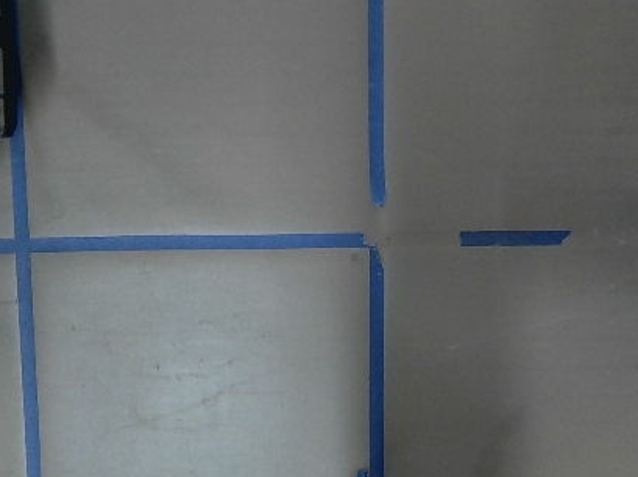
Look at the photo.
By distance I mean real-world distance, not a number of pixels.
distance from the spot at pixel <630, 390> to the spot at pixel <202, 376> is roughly 0.296 metres
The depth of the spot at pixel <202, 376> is 0.493 metres.
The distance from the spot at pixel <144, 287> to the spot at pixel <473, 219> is 0.228 metres.
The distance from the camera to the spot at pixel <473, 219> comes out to 0.487 metres.
